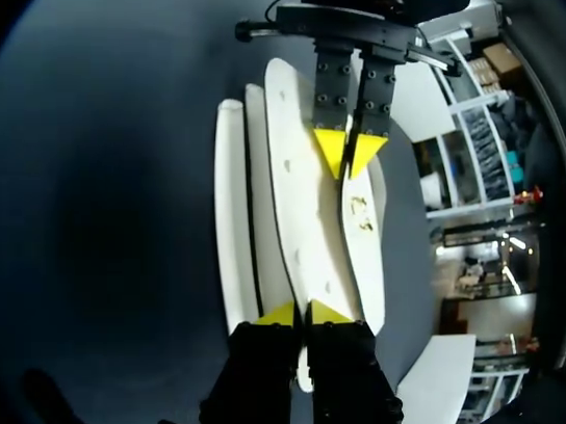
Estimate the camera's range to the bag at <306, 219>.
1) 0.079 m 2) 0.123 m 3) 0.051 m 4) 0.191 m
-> 2
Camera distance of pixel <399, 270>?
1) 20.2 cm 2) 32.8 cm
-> 2
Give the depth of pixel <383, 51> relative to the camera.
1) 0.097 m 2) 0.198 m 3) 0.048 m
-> 1
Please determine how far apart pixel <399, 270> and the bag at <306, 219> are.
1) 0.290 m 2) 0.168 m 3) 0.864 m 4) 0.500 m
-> 1
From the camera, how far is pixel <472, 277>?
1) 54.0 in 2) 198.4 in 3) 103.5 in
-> 3
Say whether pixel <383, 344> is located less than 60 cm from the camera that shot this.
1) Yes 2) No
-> 1
